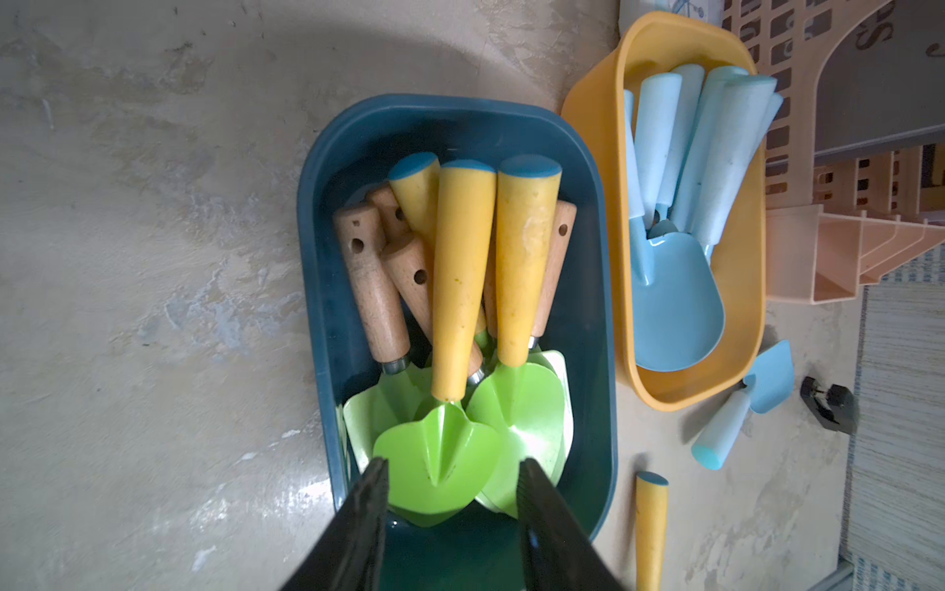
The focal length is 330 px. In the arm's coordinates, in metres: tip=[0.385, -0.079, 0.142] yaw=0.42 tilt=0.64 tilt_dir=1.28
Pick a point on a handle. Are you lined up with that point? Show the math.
Handle: pixel (359, 230)
Going straight down, the gripper lands at: (375, 377)
Offset right in the image ≈ -0.014 m
Offset up in the image ≈ 0.076 m
Image right, in the arm's axes = (cos(yaw), sin(yaw)) = (cos(0.42), sin(0.42)) = (0.913, 0.408)
Image up, in the arm's axes = (-sin(yaw), cos(yaw)) = (-0.408, 0.913)
Move = offset right × image right + offset up × image up = -0.014 × (0.913, 0.408) + 0.076 × (-0.408, 0.913) = (-0.044, 0.064) m
Target = tip + move = (0.385, -0.079) + (-0.044, 0.064) = (0.341, -0.015) m
Length of the move = √((-0.044)² + 0.064²) = 0.078 m
Lined up (within 0.02 m)? 0.078 ≥ 0.02, so no
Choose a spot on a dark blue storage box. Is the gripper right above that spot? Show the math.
Dark blue storage box: pixel (460, 555)
Going straight down, the gripper lands at: (375, 377)
Offset right in the image ≈ 0.048 m
Offset up in the image ≈ -0.104 m
Image right, in the arm's axes = (cos(yaw), sin(yaw)) = (cos(0.42), sin(0.42)) = (0.913, 0.408)
Image up, in the arm's axes = (-sin(yaw), cos(yaw)) = (-0.408, 0.913)
Move = offset right × image right + offset up × image up = 0.048 × (0.913, 0.408) + (-0.104) × (-0.408, 0.913) = (0.086, -0.075) m
Target = tip + move = (0.385, -0.079) + (0.086, -0.075) = (0.471, -0.154) m
Length of the move = √(0.086² + (-0.075)²) = 0.114 m
Lined up (within 0.02 m)? 0.114 ≥ 0.02, so no
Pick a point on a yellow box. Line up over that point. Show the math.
Yellow box: pixel (664, 42)
Going straight down, the gripper lands at: (375, 377)
Offset right in the image ≈ 0.176 m
Offset up in the image ≈ 0.201 m
Image right, in the arm's axes = (cos(yaw), sin(yaw)) = (cos(0.42), sin(0.42)) = (0.913, 0.408)
Image up, in the arm's axes = (-sin(yaw), cos(yaw)) = (-0.408, 0.913)
Move = offset right × image right + offset up × image up = 0.176 × (0.913, 0.408) + 0.201 × (-0.408, 0.913) = (0.079, 0.255) m
Target = tip + move = (0.385, -0.079) + (0.079, 0.255) = (0.464, 0.176) m
Length of the move = √(0.079² + 0.255²) = 0.267 m
Already lined up (within 0.02 m)? 0.267 ≥ 0.02, so no
